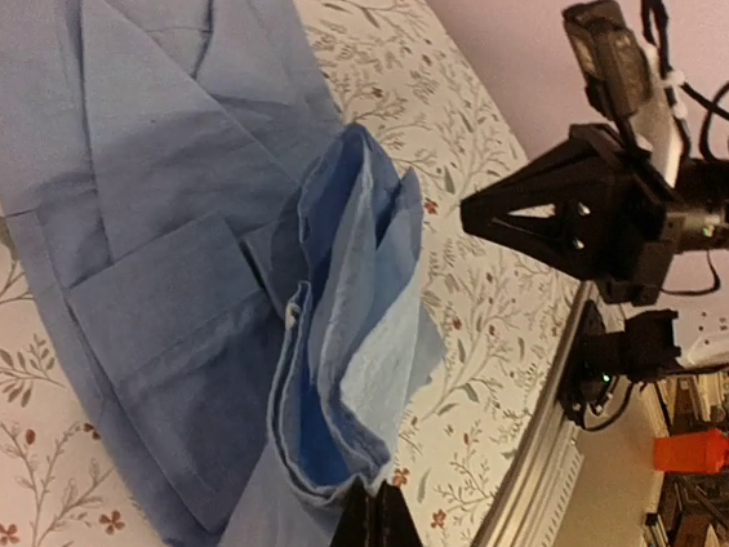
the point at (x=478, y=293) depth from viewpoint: 0.438m
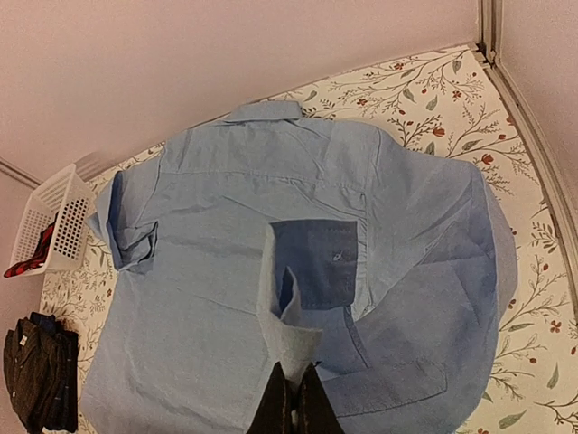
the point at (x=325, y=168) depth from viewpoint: 0.407m
